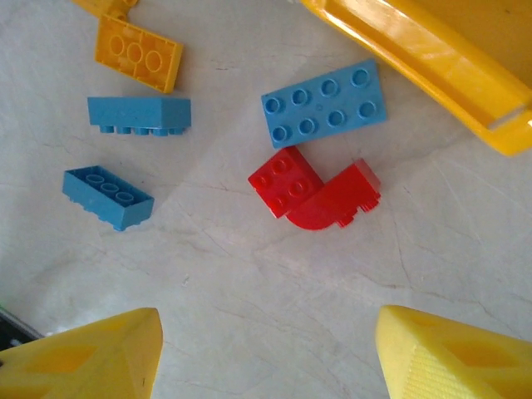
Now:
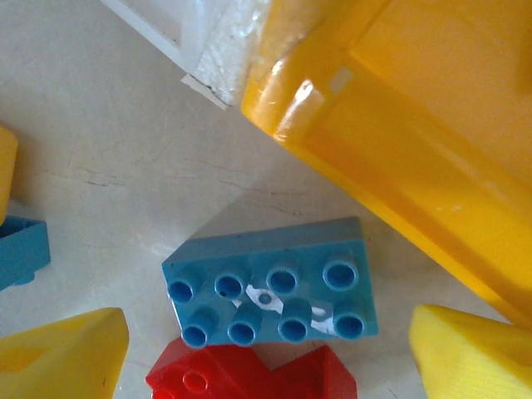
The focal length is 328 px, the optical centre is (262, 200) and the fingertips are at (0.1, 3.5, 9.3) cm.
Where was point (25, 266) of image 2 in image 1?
[177, 119]
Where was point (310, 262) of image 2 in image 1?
[344, 75]
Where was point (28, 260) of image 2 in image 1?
[179, 116]
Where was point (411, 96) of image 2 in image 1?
out of view
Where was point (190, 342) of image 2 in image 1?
[276, 137]
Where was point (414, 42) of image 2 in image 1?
out of view
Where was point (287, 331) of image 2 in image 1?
[331, 119]
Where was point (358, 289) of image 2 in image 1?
[371, 85]
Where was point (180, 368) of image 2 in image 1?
[269, 162]
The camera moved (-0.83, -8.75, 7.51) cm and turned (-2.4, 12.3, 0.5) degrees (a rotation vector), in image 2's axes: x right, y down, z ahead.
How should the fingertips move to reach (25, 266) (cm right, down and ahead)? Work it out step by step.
In image 1: (177, 119)
Lens distortion: small
With the camera's turn undone = (177, 119) rotated by (2.4, -12.3, -0.5) degrees = (94, 98)
Disparity in y = 98 − 266 = -168 px
Pixels from centre = 98 − 200 = -102 px
Depth = (focal length × move down − pixels from centre × move ahead) ÷ disparity = (328 × (-8.75) − (-102) × 7.51) ÷ (-168) = (-2870 − (-766.02)) ÷ (-168) = -2103.98 ÷ (-168) = 12.5 cm
Right of the camera ≈ -9.2 cm
Down from the camera ≈ 2.5 cm
Offset = (right, down, depth) − fingertips = (-9.2, 2.5, 12.5) − (0.1, 3.5, 9.3) = (-9.3, -1.0, 3.2) cm
Between the fingers? no
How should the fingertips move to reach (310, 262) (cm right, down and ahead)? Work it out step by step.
In image 1: (344, 75)
Lens distortion: small
With the camera's turn undone = (344, 75) rotated by (2.4, -12.3, -0.5) degrees = (272, 63)
Disparity in y = 63 − 262 = -199 px
Pixels from centre = 63 − 200 = -137 px
Depth = (focal length × move down − pixels from centre × move ahead) ÷ disparity = (328 × (-8.75) − (-137) × 7.51) ÷ (-199) = (-2870 − (-1028.87)) ÷ (-199) = -1841.13 ÷ (-199) = 9.3 cm
Right of the camera = (x − centre x) × depth ÷ focal length = (310 − 262) × 9.3 ÷ 328 = 1.4 cm
Down from the camera = (y − centre y) × depth ÷ focal length = (262 − 200) × 9.3 ÷ 328 = 1.8 cm
Offset = (right, down, depth) − fingertips = (1.4, 1.8, 9.3) − (0.1, 3.5, 9.3) = (1.3, -1.7, 0.0) cm
Between the fingers? maybe
